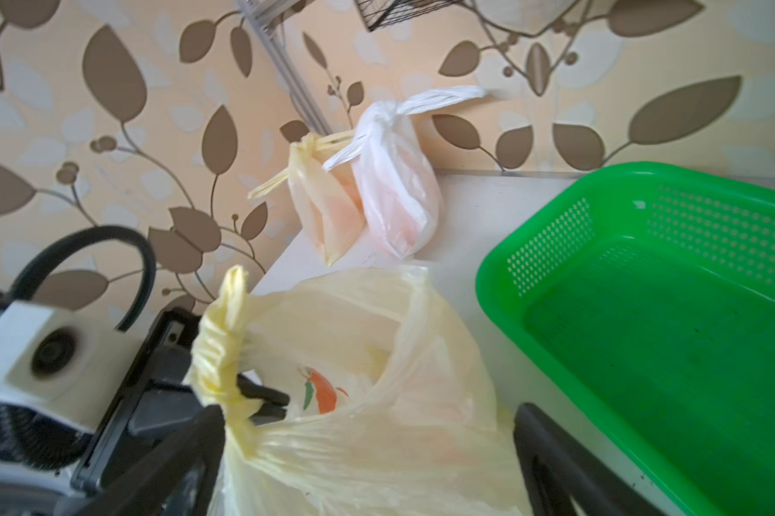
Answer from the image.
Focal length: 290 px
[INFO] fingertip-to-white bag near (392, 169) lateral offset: Right 4 centimetres.
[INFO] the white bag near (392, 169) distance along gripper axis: 45 centimetres.
